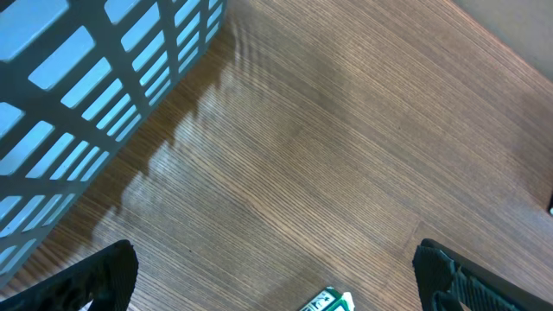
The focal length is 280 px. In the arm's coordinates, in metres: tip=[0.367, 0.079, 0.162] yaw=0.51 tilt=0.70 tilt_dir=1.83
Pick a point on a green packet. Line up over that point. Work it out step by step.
Green packet: at (327, 298)
Going straight down, the gripper lands at: (238, 231)
Offset right in the picture ≈ 0.078 m
Offset up in the picture ≈ -0.056 m
Picture right, in the arm's axes = (cos(yaw), sin(yaw)) = (cos(0.51), sin(0.51)) = (0.873, 0.488)
Picture up, in the arm's axes = (-sin(yaw), cos(yaw)) = (-0.488, 0.873)
Move = offset right × picture right + offset up × picture up = 0.078 × (0.873, 0.488) + (-0.056) × (-0.488, 0.873) = (0.095, -0.011) m
Goal = tip + move = (0.367, 0.079) + (0.095, -0.011) = (0.462, 0.068) m
Distance to move = √(0.095² + (-0.011)²) = 0.096 m
Already lined up (within 0.02 m)? 0.096 ≥ 0.02, so no
